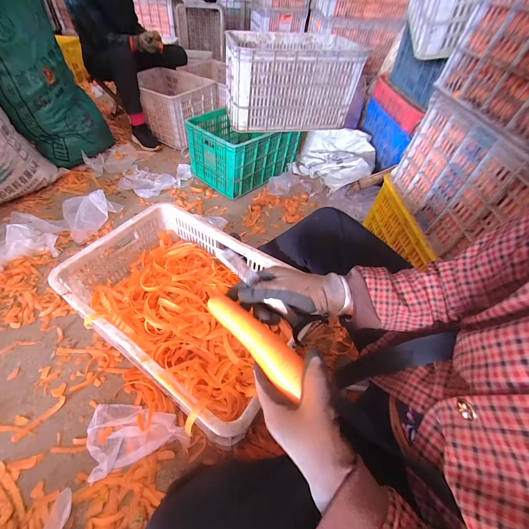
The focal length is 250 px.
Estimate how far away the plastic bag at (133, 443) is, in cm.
57.0
